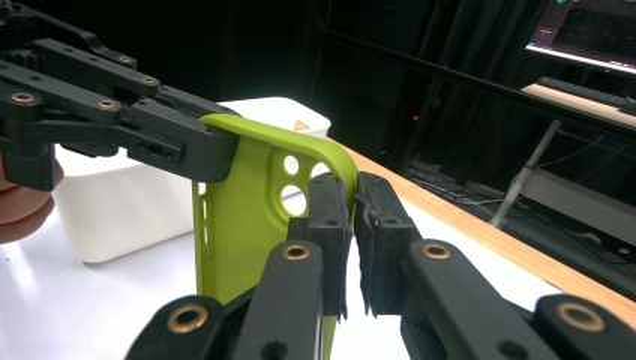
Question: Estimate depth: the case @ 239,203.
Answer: About 143 millimetres

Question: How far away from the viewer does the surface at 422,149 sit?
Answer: About 2209 millimetres

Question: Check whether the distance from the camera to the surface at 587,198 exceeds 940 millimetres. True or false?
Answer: True

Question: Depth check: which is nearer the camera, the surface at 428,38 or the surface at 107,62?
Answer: The surface at 107,62

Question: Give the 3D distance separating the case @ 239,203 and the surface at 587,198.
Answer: About 1786 millimetres

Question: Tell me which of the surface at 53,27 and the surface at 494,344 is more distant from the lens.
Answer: The surface at 53,27

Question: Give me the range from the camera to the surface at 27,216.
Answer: About 162 millimetres

